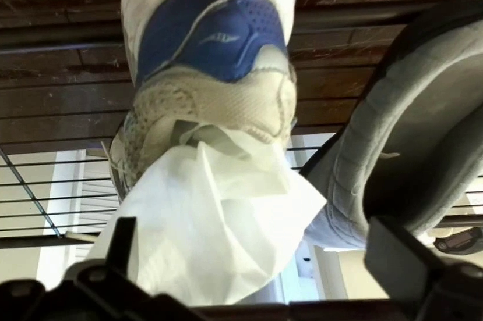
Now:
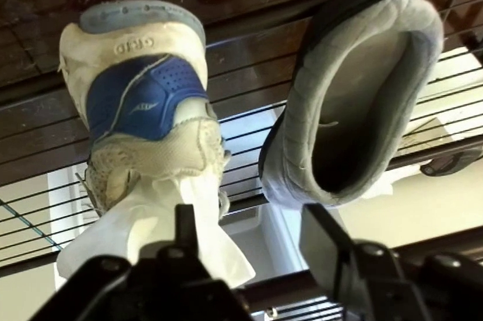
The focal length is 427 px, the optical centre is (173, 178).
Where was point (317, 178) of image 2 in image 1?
[364, 210]
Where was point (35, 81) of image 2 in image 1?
[84, 26]
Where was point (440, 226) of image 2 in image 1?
hidden
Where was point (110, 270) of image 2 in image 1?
on the gripper
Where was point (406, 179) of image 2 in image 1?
hidden
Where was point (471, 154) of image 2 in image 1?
out of view
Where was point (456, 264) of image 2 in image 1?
on the gripper
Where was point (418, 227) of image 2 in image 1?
hidden
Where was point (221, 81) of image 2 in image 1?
hidden
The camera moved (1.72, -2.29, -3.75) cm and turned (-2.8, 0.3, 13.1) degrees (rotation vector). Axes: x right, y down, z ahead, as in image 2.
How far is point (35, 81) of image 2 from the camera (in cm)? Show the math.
Same point in image 1: (84, 26)
Lens distortion: small
With the camera's turn undone = (84, 26) rotated by (2.8, -0.3, -13.1) degrees = (45, 27)
Disparity in y = 27 - 81 = -54 px
Pixels from centre = 27 - 178 = -151 px
Depth = (focal length * move down - pixels from centre * move ahead) / disparity = (427 * (-2.29) - (-151) * (-3.75)) / (-54) = (-977.83 - 566.25) / (-54) = -1544.08 / (-54) = 28.6 cm
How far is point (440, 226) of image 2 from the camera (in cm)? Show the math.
Same point in image 1: hidden, so can't triangulate
Estimated depth: about 113.5 cm
